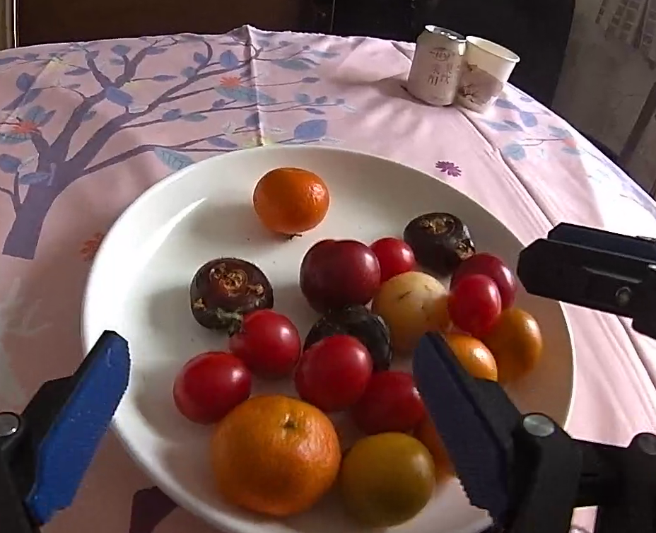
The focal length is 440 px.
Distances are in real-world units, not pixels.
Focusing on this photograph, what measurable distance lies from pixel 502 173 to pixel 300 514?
0.373m

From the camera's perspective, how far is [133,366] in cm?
18.0

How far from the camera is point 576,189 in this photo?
41.0 centimetres

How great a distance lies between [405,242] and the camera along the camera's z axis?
27.6 cm

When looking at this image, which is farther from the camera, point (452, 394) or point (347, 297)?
point (347, 297)

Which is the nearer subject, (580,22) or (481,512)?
(481,512)

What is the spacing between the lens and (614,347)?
0.265 meters

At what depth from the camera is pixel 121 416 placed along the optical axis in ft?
0.473

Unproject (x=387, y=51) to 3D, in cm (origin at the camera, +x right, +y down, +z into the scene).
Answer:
(10.1, -33.0, 61.8)

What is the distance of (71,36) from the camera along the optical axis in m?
0.878

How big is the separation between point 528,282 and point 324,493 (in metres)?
0.102

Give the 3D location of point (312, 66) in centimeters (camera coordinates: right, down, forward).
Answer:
(-1.6, -25.7, 51.9)

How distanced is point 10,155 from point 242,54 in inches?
12.76

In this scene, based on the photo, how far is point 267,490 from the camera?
13.3 centimetres

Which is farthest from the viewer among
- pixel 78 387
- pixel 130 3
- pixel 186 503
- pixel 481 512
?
pixel 130 3

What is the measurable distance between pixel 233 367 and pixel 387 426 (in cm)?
6.6

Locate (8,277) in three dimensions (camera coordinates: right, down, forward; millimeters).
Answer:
(-188, 11, 209)

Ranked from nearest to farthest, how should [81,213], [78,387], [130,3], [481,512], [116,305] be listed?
[78,387]
[481,512]
[116,305]
[81,213]
[130,3]

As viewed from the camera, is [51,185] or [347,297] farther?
[51,185]

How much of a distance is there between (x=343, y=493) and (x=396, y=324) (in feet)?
0.289

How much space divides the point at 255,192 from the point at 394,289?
0.332 feet

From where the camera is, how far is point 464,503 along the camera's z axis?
15.8cm

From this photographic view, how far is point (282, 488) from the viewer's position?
133 millimetres
